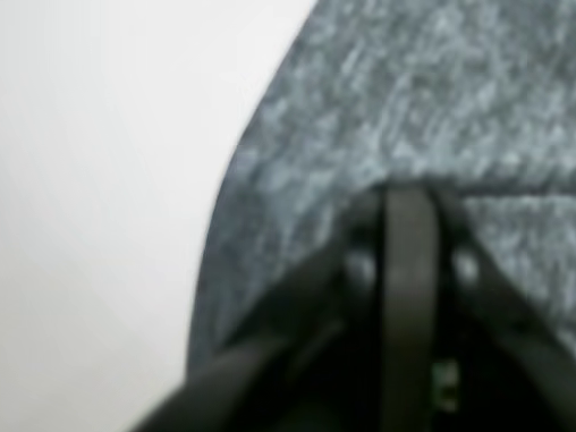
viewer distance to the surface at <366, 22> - 13.5 cm
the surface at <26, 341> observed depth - 12.2 cm
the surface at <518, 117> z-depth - 12.8 cm
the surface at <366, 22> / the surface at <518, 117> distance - 3.8 cm
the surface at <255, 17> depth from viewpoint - 13.5 cm
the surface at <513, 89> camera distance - 13.0 cm
